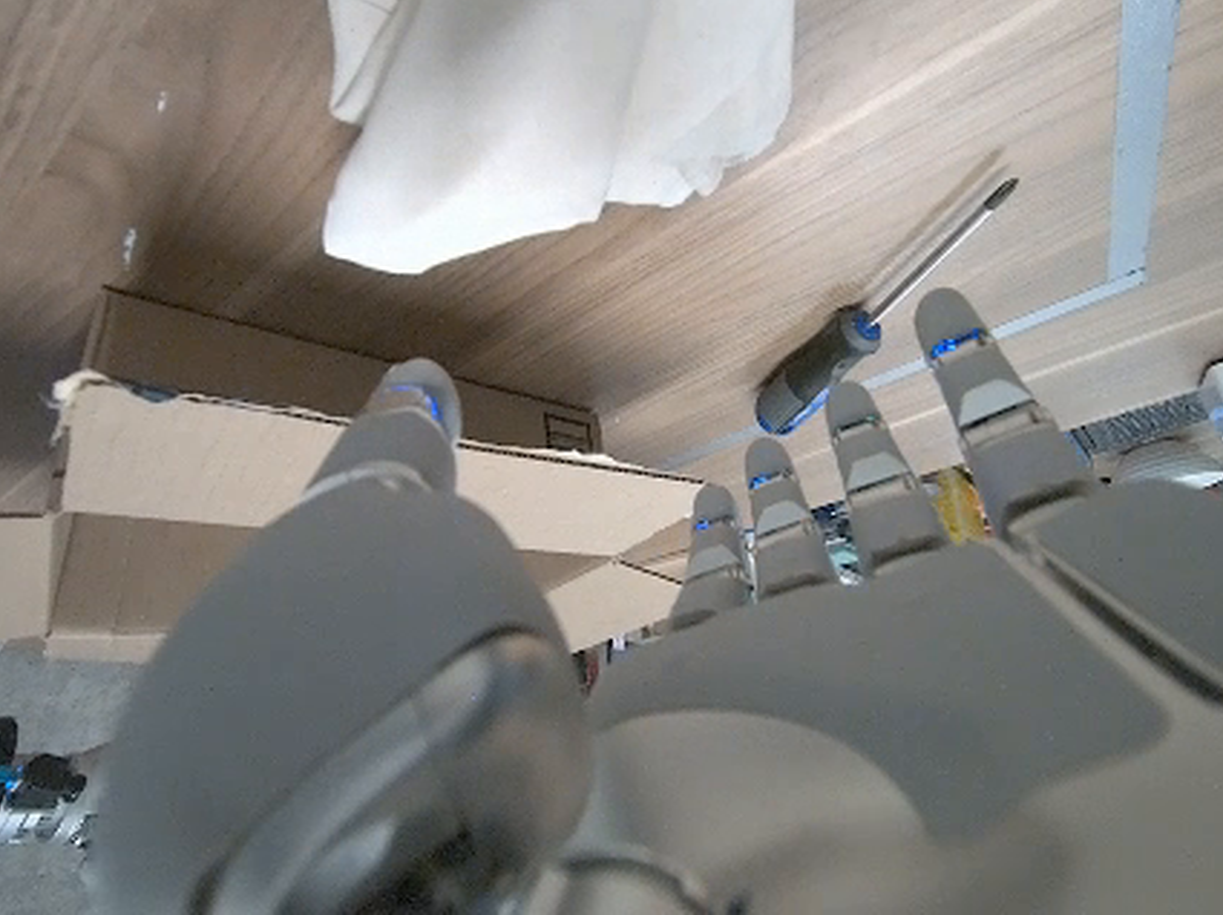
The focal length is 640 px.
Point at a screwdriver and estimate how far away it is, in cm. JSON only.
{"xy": [792, 395], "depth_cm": 41.7}
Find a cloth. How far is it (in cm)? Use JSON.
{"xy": [568, 38], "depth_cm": 15.6}
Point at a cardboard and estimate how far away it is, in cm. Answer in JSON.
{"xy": [185, 467], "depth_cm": 23.2}
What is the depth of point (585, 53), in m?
0.159
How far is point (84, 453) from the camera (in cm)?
21.2
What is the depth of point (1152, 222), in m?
0.347
